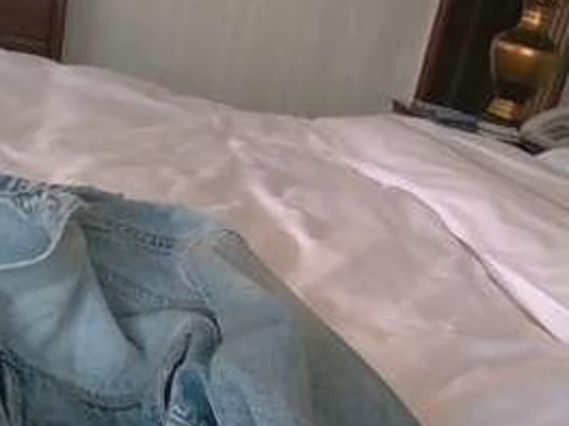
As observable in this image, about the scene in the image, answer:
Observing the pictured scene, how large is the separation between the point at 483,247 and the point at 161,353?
22.76 inches

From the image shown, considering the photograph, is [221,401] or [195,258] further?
[195,258]

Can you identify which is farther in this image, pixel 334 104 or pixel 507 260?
pixel 334 104

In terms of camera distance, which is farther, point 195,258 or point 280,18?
point 280,18

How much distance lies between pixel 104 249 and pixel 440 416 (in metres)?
0.261

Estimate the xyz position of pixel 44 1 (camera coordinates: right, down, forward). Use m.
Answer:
(-0.829, -0.722, 3.123)

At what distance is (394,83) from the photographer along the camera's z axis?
404.6 cm

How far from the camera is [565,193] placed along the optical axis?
122.6cm

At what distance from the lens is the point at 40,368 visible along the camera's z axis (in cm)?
49.1

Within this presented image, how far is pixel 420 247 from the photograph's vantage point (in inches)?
38.49

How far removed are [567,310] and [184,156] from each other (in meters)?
0.616

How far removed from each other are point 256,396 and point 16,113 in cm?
91.0

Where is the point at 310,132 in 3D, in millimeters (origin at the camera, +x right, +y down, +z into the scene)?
(52, -152, 1714)

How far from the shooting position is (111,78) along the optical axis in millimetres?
1623

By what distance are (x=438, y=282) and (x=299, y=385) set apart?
50.9 centimetres

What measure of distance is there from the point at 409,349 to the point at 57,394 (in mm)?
321

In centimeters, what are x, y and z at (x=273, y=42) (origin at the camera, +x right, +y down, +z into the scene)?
(-4.3, -72.8, 386.3)

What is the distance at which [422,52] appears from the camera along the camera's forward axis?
4031mm

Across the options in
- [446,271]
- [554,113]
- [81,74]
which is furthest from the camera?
[554,113]

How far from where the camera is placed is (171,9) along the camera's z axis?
12.230 ft

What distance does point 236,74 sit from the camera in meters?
3.867

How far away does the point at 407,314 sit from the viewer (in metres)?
0.774

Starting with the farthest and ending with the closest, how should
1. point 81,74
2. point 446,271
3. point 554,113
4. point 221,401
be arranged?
point 554,113, point 81,74, point 446,271, point 221,401
